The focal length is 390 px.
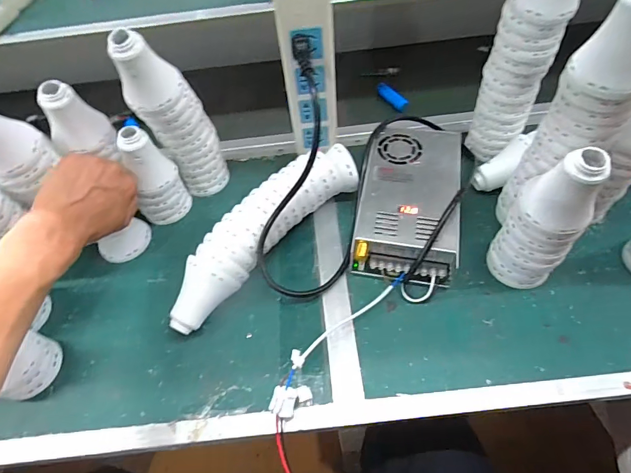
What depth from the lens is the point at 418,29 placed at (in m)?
0.673

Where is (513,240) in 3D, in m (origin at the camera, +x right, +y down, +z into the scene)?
(0.203, 0.004, 0.405)

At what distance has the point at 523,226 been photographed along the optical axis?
15.10 inches

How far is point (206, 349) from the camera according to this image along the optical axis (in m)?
0.431

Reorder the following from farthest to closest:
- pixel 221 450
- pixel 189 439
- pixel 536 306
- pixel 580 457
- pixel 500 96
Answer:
pixel 221 450
pixel 580 457
pixel 500 96
pixel 536 306
pixel 189 439

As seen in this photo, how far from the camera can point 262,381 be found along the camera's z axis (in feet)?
1.334

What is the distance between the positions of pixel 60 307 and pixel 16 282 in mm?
189

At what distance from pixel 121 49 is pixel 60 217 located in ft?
0.561

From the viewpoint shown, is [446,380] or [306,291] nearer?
[446,380]

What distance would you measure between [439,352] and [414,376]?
0.039m

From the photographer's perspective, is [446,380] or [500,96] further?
[500,96]

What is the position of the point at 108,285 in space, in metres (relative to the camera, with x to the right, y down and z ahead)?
(-0.256, 0.061, 0.488)

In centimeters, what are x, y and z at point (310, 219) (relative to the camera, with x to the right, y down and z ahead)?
(-0.7, -2.3, 52.0)

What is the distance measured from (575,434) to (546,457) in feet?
0.349

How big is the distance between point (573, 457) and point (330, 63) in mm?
891

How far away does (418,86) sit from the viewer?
2.459 ft

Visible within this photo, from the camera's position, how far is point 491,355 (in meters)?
0.406

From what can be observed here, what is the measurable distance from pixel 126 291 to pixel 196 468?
2.626 feet

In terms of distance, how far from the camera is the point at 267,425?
14.98 inches

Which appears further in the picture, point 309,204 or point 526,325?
point 309,204

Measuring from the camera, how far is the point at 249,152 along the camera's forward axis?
58.7 centimetres

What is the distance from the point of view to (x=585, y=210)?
34.8cm

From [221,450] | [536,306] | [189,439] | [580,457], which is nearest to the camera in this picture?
[189,439]
